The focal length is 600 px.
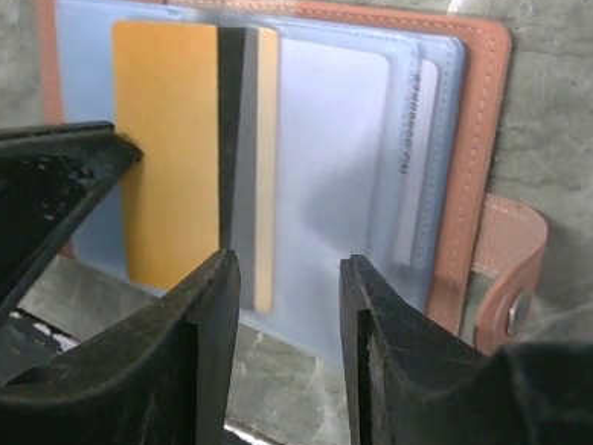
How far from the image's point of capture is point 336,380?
0.636ft

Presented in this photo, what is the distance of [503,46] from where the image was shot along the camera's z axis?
136mm

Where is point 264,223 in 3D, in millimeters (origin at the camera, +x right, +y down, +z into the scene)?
(-9, 0, 177)

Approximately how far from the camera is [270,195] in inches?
6.80

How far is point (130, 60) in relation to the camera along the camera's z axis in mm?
179

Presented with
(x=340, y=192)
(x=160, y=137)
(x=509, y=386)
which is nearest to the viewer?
(x=509, y=386)

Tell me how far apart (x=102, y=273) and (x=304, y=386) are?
9.7cm

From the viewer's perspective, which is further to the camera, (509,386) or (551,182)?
(551,182)

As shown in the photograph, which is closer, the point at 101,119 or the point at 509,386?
the point at 509,386

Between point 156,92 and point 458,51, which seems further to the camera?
point 156,92

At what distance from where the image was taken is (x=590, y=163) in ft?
0.440

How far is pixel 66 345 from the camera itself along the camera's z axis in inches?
10.66

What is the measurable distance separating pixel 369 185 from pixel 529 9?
0.056 metres

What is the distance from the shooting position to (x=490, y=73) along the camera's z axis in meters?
0.139

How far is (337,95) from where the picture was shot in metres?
0.153

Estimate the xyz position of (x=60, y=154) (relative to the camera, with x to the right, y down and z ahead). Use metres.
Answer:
(-0.068, -0.020, 0.174)

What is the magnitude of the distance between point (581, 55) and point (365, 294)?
0.073 metres

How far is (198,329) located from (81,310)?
0.594 feet

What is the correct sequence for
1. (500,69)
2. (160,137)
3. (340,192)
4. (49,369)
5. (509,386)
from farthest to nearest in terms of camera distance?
(160,137) → (340,192) → (500,69) → (49,369) → (509,386)

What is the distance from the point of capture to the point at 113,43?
0.597 feet

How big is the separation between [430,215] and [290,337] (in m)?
0.067

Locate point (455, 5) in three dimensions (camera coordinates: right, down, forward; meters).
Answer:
(0.038, -0.052, 0.140)

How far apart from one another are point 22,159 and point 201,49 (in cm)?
6.0
